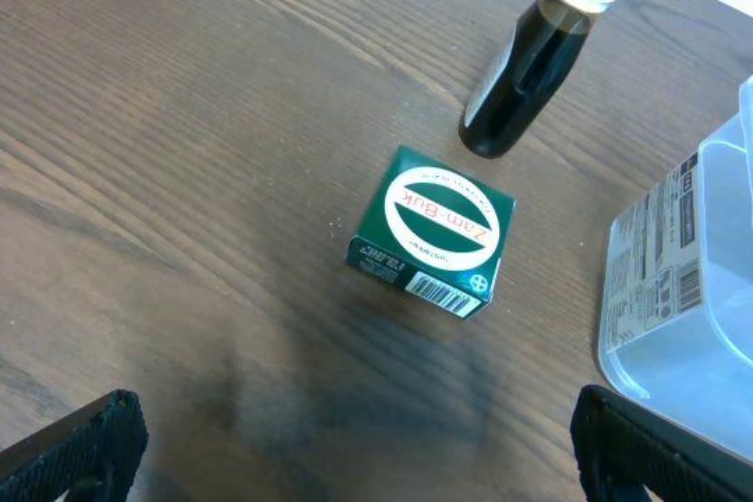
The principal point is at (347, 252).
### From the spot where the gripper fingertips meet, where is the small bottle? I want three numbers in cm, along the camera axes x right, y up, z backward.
(8.9, 12.2, -12.3)

